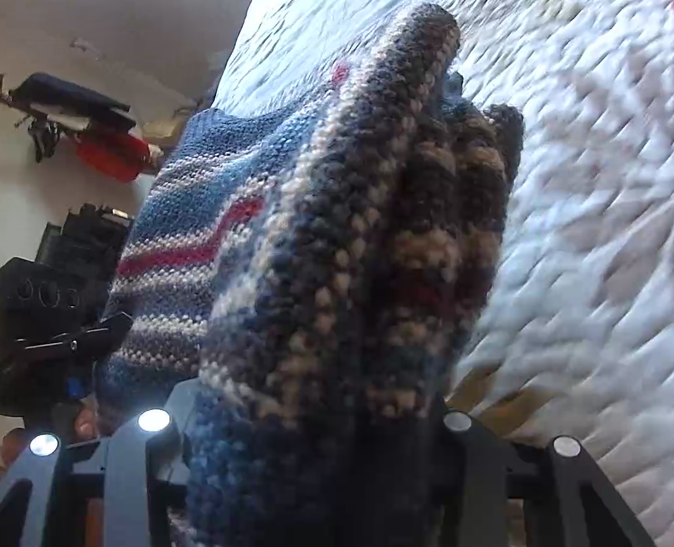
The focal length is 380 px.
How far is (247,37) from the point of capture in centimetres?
96.7

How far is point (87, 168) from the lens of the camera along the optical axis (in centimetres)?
191.6

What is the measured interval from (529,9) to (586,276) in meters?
0.258

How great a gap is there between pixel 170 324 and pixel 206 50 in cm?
255.1

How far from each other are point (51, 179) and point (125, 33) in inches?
43.16

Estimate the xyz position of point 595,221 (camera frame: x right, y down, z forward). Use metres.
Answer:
(0.142, -0.027, 0.171)

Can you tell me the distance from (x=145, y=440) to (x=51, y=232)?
235.6cm

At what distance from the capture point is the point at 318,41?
61.6cm

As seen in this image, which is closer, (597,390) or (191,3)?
(597,390)

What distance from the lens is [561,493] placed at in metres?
0.058

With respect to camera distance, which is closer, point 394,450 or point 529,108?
point 394,450

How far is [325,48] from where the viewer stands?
58.0 centimetres

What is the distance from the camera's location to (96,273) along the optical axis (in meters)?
1.658

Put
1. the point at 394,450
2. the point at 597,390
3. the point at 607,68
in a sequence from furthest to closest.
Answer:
the point at 607,68, the point at 597,390, the point at 394,450

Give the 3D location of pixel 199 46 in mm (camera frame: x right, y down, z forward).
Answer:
(-877, -1490, 2051)

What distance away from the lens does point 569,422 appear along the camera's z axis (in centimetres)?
15.3

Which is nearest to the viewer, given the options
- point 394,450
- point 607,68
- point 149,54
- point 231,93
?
point 394,450

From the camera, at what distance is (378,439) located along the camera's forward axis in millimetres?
76

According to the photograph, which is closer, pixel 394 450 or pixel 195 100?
pixel 394 450

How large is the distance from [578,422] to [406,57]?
0.175 m

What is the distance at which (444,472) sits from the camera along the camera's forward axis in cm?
7.5

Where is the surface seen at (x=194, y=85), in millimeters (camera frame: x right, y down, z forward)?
(-1020, -1368, 2390)
